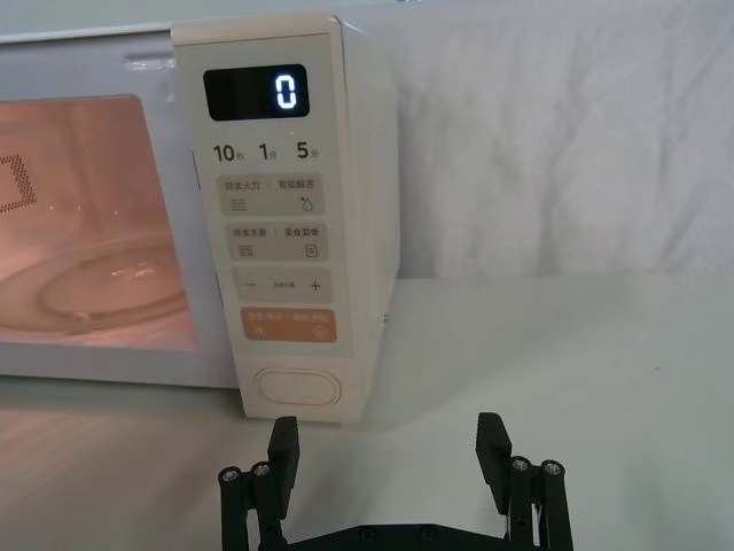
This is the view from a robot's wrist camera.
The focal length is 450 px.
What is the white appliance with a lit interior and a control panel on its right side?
It is a microwave oven.
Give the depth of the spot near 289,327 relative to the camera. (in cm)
27.0 centimetres
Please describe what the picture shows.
The picture shows a white microwave oven with a lit interior and a digital display reading zero, standing on a pale surface before a whitish, wrinkled backdrop, with two black gripper fingers in the foreground.
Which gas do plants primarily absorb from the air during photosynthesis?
Carbon dioxide
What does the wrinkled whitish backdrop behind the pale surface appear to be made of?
Fabric
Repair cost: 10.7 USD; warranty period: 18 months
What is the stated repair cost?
The stated repair cost is 10.7 USD.
